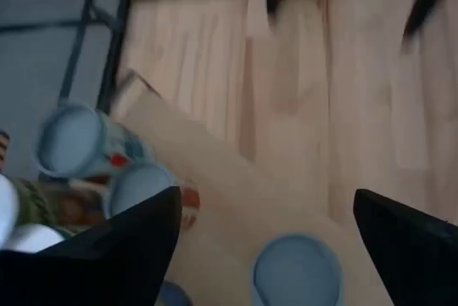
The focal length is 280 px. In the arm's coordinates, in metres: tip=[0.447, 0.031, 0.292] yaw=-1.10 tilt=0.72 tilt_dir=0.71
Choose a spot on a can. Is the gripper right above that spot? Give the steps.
Can: pixel (88, 147)
Spot straight below the gripper: (296, 232)
Gap right in the image: about -0.153 m
Gap up in the image: about 0.061 m
Image right, in the arm's axes = (cos(yaw), sin(yaw)) = (cos(-1.10), sin(-1.10)) = (0.454, -0.891)
Image up, in the arm's axes = (-sin(yaw), cos(yaw)) = (0.891, 0.454)
Move = gap right * image right + gap up * image up = -0.153 * (0.454, -0.891) + 0.061 * (0.891, 0.454) = (-0.015, 0.164) m
Goal = tip + move = (0.447, 0.031) + (-0.015, 0.164) = (0.432, 0.195) m
Distance to move = sqrt((-0.015)^2 + 0.164^2) = 0.165 m
Lined up (within 0.02 m)? 0.165 >= 0.02, so no
